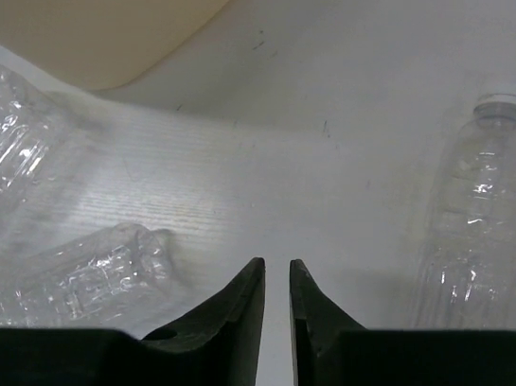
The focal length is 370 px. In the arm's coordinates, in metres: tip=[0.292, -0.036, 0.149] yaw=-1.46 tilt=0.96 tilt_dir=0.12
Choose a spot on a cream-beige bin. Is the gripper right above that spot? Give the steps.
Cream-beige bin: at (96, 42)
Spot straight below the gripper: (287, 261)
Error right in the image ≈ -0.120 m
Error up in the image ≈ 0.141 m
Image right, in the arm's axes = (cos(yaw), sin(yaw)) = (cos(-1.46), sin(-1.46)) = (0.111, -0.994)
Image up, in the arm's axes = (-sin(yaw), cos(yaw)) = (0.994, 0.111)
Move = error right × image right + error up × image up = -0.120 × (0.111, -0.994) + 0.141 × (0.994, 0.111) = (0.127, 0.135) m
Goal = tip + move = (0.292, -0.036) + (0.127, 0.135) = (0.419, 0.099) m
Distance to move = √(0.127² + 0.135²) = 0.185 m
Lined up (within 0.02 m)? 0.185 ≥ 0.02, so no
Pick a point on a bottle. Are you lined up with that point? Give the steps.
Bottle: at (485, 188)
Spot straight below the gripper: (287, 261)
Error right in the image ≈ 0.152 m
Error up in the image ≈ 0.056 m
Image right, in the arm's axes = (cos(yaw), sin(yaw)) = (cos(-1.46), sin(-1.46)) = (0.111, -0.994)
Image up, in the arm's axes = (-sin(yaw), cos(yaw)) = (0.994, 0.111)
Move = error right × image right + error up × image up = 0.152 × (0.111, -0.994) + 0.056 × (0.994, 0.111) = (0.073, -0.145) m
Goal = tip + move = (0.292, -0.036) + (0.073, -0.145) = (0.365, -0.181) m
Distance to move = √(0.073² + (-0.145)²) = 0.162 m
Lined up (within 0.02 m)? 0.162 ≥ 0.02, so no
